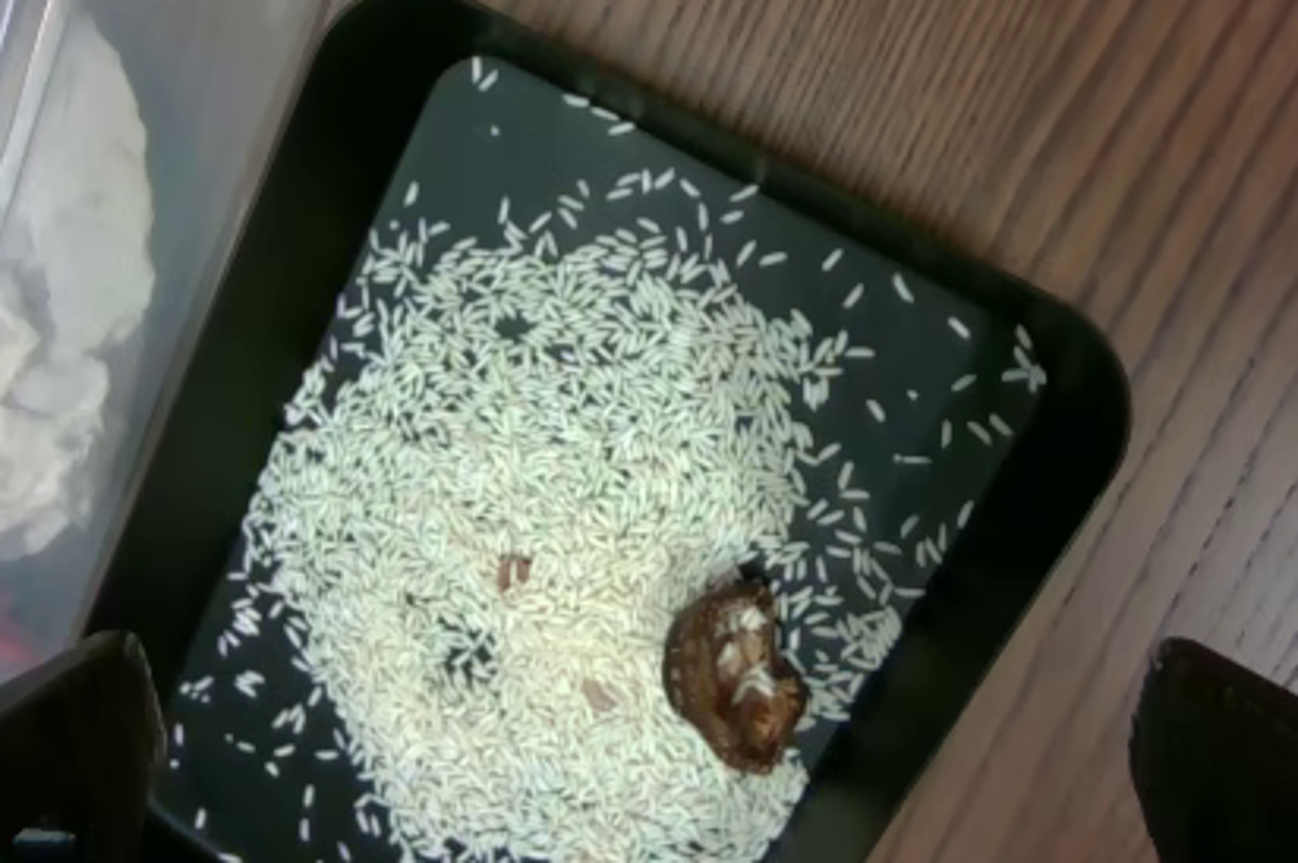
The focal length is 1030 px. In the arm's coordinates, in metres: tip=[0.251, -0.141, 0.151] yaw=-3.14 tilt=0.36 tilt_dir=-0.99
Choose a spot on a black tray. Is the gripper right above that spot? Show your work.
Black tray: pixel (414, 33)
Where the gripper would land: (773, 379)
Offset right in the picture ~ -0.085 m
Offset up in the picture ~ 0.081 m
Picture right, in the arm's axes = (cos(yaw), sin(yaw)) = (cos(-3.14), sin(-3.14)) = (-1.000, -0.002)
Picture up, in the arm's axes = (-sin(yaw), cos(yaw)) = (0.002, -1.000)
Move = offset right * picture right + offset up * picture up = -0.085 * (-1.000, -0.002) + 0.081 * (0.002, -1.000) = (0.085, -0.081) m
New position = tip + move = (0.251, -0.141) + (0.085, -0.081) = (0.336, -0.222) m
Length of the move = sqrt(0.085**2 + (-0.081)**2) = 0.117 m
Lined up (within 0.02 m)? 0.117 >= 0.02, so no
